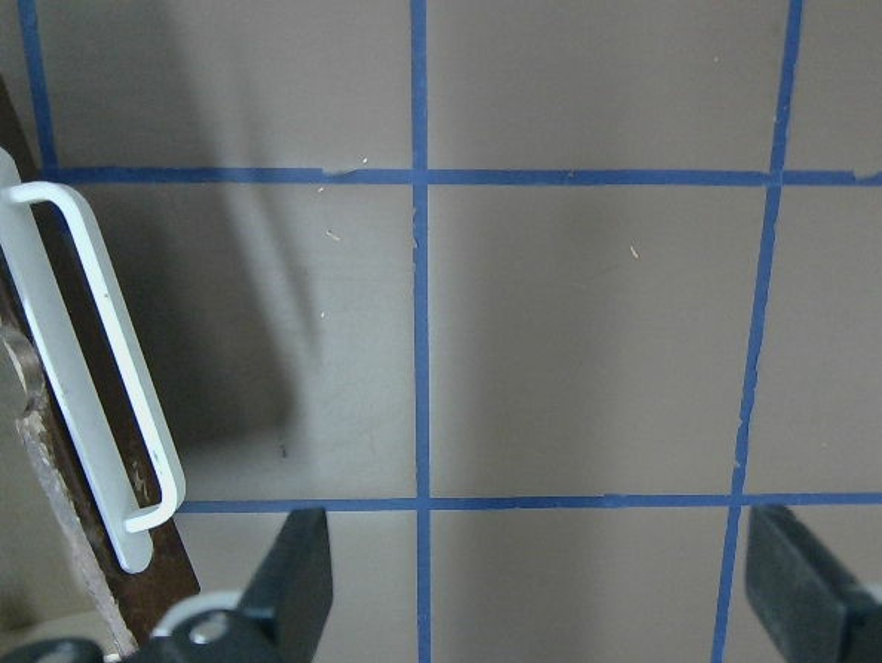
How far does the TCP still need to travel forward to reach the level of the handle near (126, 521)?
0.154 m
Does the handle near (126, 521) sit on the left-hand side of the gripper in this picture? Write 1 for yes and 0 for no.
1
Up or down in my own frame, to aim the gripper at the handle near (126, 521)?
down
